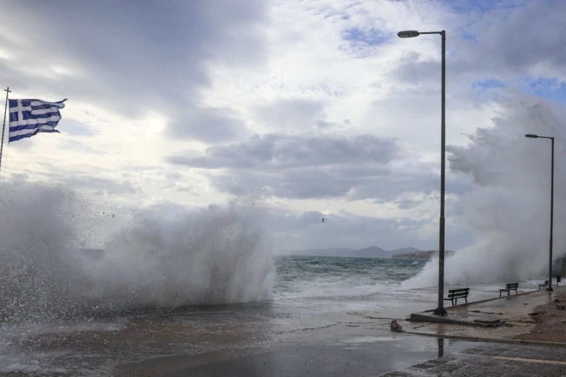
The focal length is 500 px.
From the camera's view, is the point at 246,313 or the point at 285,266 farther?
the point at 285,266

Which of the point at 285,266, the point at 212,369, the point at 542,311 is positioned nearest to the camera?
the point at 212,369

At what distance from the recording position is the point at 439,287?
48.0 feet

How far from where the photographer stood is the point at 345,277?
46594mm

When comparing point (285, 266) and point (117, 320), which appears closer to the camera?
point (117, 320)

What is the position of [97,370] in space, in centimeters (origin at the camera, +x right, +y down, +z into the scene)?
(-302, 297, 807)

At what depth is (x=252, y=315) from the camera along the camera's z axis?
16.5 meters

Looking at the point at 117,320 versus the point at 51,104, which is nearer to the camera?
the point at 117,320

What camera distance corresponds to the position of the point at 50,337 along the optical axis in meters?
11.1

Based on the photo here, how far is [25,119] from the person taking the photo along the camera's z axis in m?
18.0

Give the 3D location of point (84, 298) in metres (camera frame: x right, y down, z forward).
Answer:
(-7.03, 3.88, 17.55)

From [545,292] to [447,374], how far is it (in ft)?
76.8

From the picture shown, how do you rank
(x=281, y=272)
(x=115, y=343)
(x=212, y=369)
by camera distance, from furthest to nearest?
(x=281, y=272), (x=115, y=343), (x=212, y=369)

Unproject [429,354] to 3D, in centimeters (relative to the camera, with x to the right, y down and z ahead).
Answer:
(272, 307, 917)

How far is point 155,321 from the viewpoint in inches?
573

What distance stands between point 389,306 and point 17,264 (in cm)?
1369

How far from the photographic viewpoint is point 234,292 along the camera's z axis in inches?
875

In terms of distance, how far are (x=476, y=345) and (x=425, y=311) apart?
17.3 feet

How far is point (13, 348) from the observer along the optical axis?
9.46 metres

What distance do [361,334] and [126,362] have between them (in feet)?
18.7

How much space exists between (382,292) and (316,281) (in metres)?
13.1

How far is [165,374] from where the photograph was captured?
782 cm

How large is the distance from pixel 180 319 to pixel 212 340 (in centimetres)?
411
